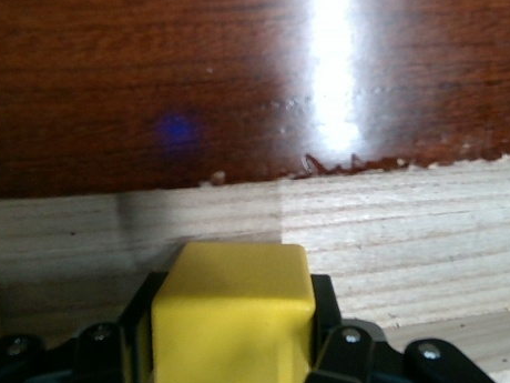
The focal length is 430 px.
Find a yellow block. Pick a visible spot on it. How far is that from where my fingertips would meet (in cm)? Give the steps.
Where the fingertips would meet: pixel (241, 298), depth ~ 16.4 cm
Yellow block: pixel (234, 303), depth ~ 12.9 cm
Ahead = object depth - fingertip depth = 12.9 - 16.4 = -3.5 cm
Right of the fingertips ~ 0.0 cm
Down from the fingertips ~ -1.1 cm
Distance = sqrt(ahead**2 + right**2 + down**2) = sqrt((-3.5)**2 + 0.0**2 + (-1.1)**2) = 3.7 cm
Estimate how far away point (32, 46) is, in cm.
8.8
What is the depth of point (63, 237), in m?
0.177
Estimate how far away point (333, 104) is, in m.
0.099
